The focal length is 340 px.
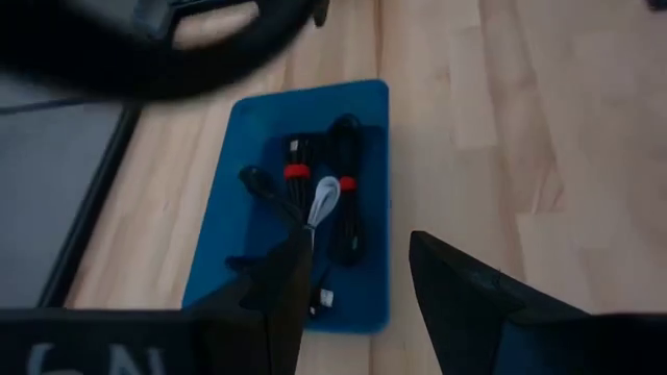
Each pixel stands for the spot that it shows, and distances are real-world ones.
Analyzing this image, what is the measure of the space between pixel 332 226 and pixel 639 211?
0.284 metres

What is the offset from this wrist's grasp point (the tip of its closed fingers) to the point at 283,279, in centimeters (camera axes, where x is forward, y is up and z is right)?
(-3.9, 0.0, -2.1)

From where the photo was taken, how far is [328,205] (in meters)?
0.358

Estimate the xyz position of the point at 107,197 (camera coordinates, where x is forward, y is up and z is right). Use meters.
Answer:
(0.490, -0.009, -0.334)

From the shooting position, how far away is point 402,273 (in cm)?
33.1

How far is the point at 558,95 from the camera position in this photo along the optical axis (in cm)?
37.1

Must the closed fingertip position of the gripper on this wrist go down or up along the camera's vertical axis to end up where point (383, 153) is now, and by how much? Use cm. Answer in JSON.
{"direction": "up", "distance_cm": 6.3}

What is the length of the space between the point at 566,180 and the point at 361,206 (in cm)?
20.5

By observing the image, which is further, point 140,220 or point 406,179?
point 140,220

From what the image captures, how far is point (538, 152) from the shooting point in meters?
0.349

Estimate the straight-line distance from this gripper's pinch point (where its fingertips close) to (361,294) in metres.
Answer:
0.237

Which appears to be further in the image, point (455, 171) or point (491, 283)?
point (455, 171)

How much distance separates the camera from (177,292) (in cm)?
38.8

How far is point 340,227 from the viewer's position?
350 mm

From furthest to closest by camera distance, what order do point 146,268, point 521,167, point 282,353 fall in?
point 146,268
point 521,167
point 282,353

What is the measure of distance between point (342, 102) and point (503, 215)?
8.26 inches

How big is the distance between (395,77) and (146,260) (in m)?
0.396

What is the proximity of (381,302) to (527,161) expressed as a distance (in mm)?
208

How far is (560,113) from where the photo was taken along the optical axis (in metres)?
0.362

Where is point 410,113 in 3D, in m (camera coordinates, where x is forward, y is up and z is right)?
(0.413, 0.096, 0.091)

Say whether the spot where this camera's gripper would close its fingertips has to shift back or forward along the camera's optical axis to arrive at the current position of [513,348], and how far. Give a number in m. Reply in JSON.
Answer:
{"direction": "back", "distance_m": 0.053}

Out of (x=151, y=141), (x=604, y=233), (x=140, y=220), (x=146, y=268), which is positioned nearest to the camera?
(x=604, y=233)

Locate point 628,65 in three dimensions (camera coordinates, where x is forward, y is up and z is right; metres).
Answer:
(0.366, 0.138, 0.322)

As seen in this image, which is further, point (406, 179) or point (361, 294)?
point (406, 179)

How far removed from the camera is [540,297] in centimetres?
6.5

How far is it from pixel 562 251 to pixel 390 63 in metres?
0.307

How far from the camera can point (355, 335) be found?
1.041 ft
